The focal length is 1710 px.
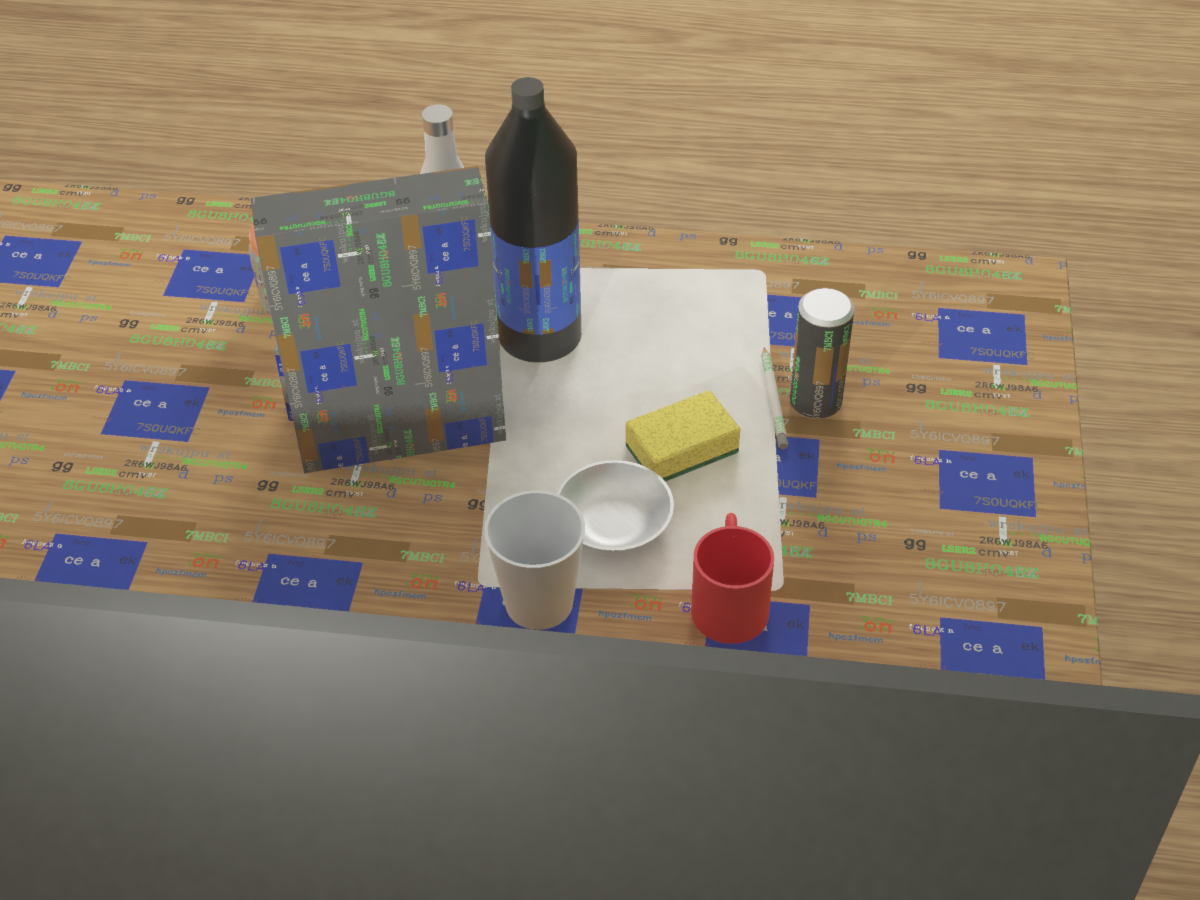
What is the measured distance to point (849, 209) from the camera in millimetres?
2964

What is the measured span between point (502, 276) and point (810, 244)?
385 mm

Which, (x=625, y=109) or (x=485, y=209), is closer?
(x=485, y=209)

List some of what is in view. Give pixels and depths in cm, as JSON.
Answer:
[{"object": "bottle", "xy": [534, 229], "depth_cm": 164.0}, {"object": "mug", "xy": [734, 566], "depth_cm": 155.0}]

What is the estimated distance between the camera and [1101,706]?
3.849 feet

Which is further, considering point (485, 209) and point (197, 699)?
point (485, 209)

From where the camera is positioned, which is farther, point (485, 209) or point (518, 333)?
point (518, 333)

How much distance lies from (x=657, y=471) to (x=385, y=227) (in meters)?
0.361

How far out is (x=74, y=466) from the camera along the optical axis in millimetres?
1680

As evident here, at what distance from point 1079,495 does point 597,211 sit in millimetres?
1481

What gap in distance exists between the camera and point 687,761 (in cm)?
128.6

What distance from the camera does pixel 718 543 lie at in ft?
4.998

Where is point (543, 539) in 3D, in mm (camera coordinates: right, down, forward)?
(-51, 81, 1543)

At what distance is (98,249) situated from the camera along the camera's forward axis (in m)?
1.902

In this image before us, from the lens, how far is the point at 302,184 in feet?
9.938

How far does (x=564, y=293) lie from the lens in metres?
1.714

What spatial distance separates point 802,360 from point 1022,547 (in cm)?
27.3

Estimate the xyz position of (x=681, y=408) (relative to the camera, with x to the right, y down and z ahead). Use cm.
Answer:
(8.0, -4.1, 167.5)
